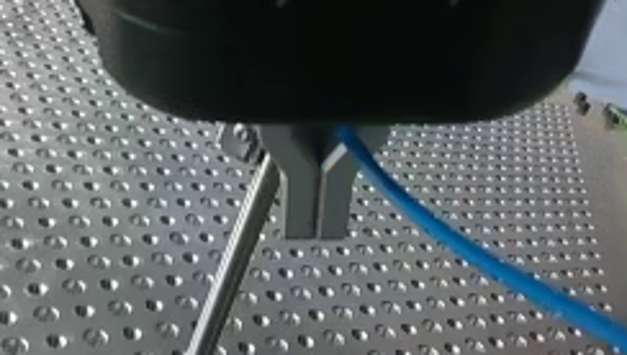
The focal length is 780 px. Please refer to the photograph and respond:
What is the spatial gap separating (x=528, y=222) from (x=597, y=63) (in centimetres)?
49.5

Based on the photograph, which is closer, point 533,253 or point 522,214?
point 533,253

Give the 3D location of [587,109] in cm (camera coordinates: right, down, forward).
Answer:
(26.5, -6.6, 78.2)

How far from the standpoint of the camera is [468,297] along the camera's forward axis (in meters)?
0.393

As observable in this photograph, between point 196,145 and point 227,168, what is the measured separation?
25 mm

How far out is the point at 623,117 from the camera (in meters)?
0.809

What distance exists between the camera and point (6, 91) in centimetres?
41.1

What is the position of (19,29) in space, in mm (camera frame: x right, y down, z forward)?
(-187, -94, 488)

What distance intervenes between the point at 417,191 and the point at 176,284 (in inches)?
7.91

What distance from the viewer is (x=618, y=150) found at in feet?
2.297

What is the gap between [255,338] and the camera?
0.307 metres

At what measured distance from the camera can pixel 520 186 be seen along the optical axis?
54.6cm

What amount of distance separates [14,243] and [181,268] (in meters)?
0.069

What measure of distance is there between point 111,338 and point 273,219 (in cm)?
13.1

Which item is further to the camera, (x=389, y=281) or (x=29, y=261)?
(x=389, y=281)

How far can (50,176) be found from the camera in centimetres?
35.5

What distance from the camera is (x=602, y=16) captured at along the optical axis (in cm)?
106.0

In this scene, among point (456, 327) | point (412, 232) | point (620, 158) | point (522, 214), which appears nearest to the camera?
point (456, 327)

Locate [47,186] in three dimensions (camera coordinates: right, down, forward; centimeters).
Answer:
(-12.1, 0.4, 34.8)

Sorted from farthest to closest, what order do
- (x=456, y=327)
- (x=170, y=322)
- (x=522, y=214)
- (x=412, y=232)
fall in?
(x=522, y=214) → (x=412, y=232) → (x=456, y=327) → (x=170, y=322)

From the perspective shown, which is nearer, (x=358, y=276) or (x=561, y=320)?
(x=358, y=276)

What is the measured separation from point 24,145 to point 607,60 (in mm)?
757

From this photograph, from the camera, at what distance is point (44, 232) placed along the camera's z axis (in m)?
0.317
